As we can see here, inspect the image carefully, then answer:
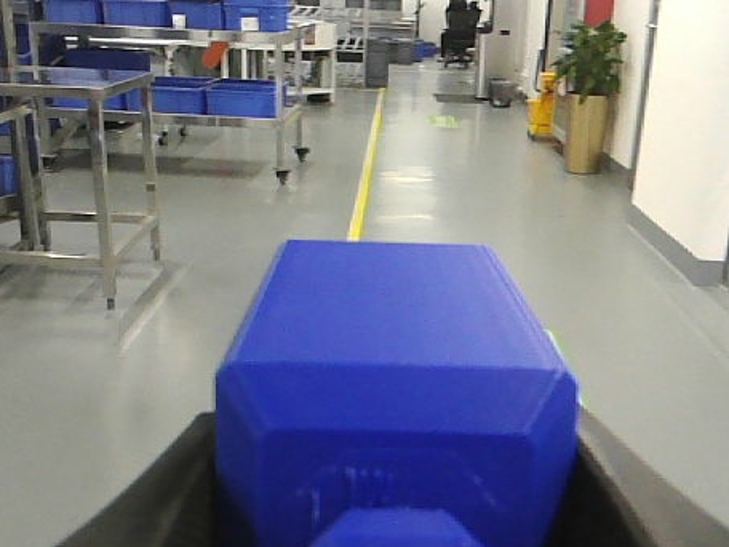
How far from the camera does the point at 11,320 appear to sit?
107.20 inches

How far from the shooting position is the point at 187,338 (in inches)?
102.92

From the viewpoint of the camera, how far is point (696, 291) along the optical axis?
320.3 centimetres

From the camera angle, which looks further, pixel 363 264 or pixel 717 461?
pixel 717 461

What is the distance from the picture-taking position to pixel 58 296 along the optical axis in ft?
9.645

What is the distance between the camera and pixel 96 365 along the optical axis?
2.408m

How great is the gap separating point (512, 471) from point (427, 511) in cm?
1.1

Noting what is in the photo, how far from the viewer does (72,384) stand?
229.3 centimetres

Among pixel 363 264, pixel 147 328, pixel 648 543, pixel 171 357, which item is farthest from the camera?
pixel 147 328

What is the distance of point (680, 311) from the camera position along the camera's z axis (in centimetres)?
299.0

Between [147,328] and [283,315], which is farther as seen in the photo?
[147,328]

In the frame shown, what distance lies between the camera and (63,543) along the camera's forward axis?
3.55 inches

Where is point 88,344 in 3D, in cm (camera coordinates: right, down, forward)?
(-87.3, 22.6, 255.5)

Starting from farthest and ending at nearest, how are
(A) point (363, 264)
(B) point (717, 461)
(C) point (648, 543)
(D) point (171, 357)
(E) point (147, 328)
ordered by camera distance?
(E) point (147, 328)
(D) point (171, 357)
(B) point (717, 461)
(A) point (363, 264)
(C) point (648, 543)

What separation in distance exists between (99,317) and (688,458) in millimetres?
1919

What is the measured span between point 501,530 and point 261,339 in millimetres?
39

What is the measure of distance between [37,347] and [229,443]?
8.620 ft

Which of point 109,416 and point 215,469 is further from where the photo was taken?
point 109,416

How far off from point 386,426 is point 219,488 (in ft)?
0.083

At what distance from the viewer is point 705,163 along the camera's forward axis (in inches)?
127.39

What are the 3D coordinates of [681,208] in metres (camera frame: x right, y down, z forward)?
(1.401, -0.286, 3.473)

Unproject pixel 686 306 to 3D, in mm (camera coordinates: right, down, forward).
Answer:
(1246, 127, 3046)

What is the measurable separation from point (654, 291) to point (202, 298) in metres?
1.791
